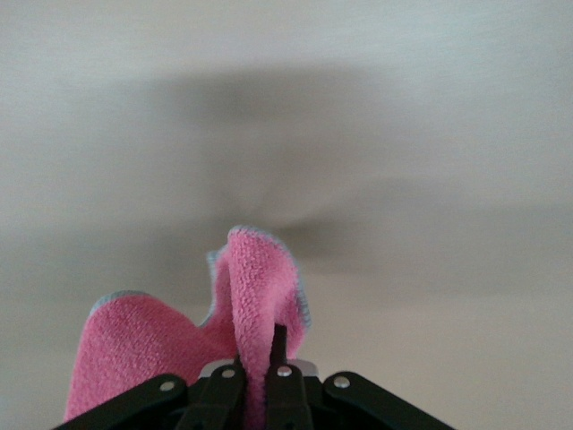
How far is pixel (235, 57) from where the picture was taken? The estimated depth of pixel (235, 57) from the camera is 21.8 cm.
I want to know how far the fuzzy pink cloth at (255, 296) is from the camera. The camera is separated from the fuzzy pink cloth at (255, 296) by 14.0 cm.
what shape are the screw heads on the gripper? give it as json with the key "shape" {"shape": "round"}
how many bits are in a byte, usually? eight bits
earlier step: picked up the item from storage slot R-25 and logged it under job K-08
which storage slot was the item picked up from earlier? it was picked up from storage slot R-25.
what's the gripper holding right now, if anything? it's holding a fuzzy pink cloth with a grayish-blue edge.
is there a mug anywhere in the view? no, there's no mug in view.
